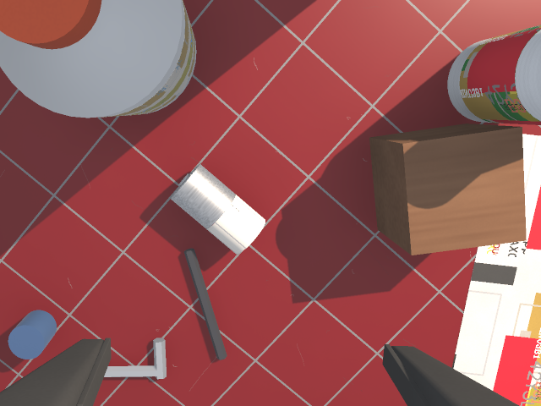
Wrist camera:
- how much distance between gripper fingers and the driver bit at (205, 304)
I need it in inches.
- Looks like 6.8 in.
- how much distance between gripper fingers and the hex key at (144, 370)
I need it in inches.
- Looks like 7.7 in.
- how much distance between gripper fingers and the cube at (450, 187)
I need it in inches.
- Looks like 6.1 in.
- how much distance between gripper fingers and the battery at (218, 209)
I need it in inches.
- Looks like 5.7 in.
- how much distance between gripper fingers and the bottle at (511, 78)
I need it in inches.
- Looks like 7.0 in.
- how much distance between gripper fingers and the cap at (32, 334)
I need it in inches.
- Looks like 7.8 in.
